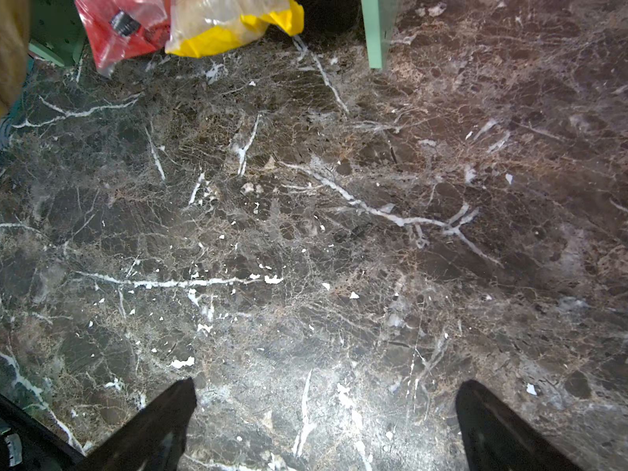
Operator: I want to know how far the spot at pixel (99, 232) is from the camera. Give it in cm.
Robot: ~36.7 centimetres
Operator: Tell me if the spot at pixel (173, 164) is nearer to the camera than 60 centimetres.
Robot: Yes
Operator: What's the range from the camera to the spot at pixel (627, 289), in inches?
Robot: ~7.1 inches
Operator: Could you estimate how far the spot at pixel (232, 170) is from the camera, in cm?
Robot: ~31.4 centimetres
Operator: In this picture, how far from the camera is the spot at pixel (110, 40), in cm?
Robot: ~17.2 centimetres
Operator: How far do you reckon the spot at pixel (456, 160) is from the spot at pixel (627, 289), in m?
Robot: ~0.150 metres
